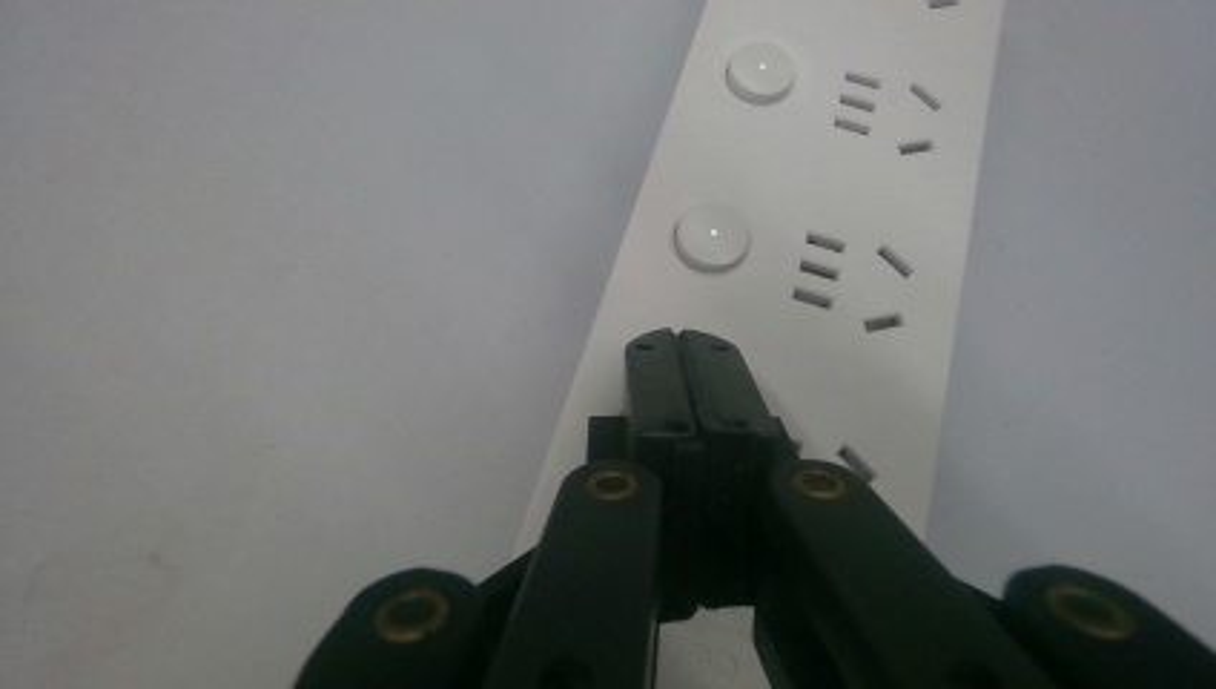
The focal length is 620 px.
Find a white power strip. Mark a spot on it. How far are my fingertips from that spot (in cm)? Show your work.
Where the fingertips would meet: pixel (655, 392), depth: about 11.2 cm
White power strip: pixel (795, 242), depth: about 12.0 cm
Ahead = object depth - fingertip depth = 12.0 - 11.2 = 0.8 cm
Right of the fingertips: about 2.8 cm
Down from the fingertips: about -2.8 cm
Straight-line distance = sqrt(ahead^2 + right^2 + down^2) = sqrt(0.8^2 + 2.8^2 + (-2.8)^2) = 4.0 cm
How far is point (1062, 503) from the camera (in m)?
0.137
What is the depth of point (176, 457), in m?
0.133
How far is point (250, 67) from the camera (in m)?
0.165
